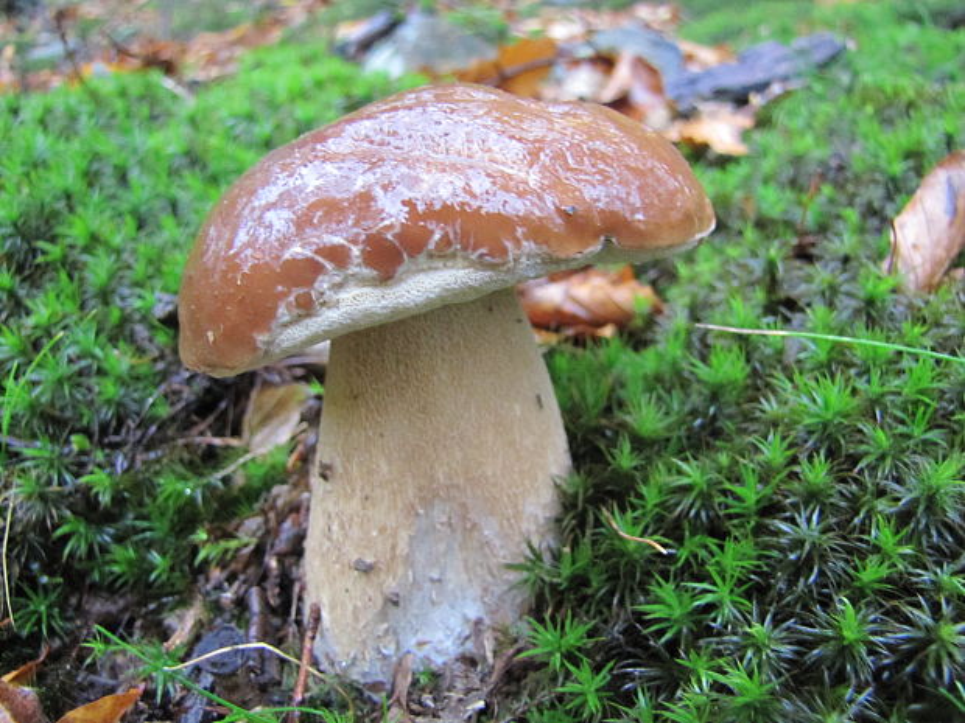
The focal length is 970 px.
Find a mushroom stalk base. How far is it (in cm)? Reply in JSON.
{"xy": [430, 485], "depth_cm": 21.7}
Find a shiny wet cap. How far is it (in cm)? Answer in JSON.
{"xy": [427, 220], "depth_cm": 17.1}
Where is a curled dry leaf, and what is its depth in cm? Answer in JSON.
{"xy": [931, 227], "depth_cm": 25.4}
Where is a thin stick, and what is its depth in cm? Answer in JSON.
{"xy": [243, 647], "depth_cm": 22.4}
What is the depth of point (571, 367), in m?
0.268
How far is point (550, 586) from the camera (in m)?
0.222
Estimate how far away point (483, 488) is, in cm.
22.0
